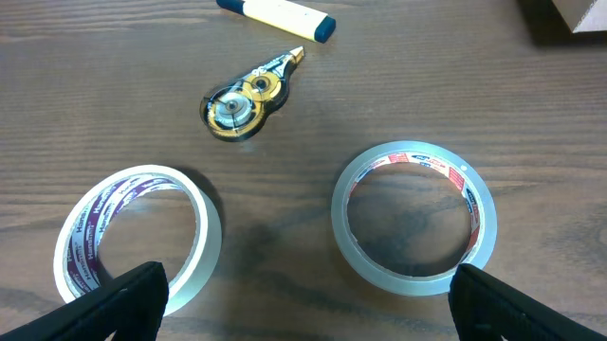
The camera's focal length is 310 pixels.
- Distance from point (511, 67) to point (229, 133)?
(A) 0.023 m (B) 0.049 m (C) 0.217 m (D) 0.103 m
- C
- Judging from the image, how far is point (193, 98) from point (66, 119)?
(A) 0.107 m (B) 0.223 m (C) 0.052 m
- A
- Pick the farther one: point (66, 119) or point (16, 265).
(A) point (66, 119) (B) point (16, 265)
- A
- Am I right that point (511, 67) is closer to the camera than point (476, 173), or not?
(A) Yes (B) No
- B
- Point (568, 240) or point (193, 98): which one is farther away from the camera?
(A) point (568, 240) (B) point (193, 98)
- B
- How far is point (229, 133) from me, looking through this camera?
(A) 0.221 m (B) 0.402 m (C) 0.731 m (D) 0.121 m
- A
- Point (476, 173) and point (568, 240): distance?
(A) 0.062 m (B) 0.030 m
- A
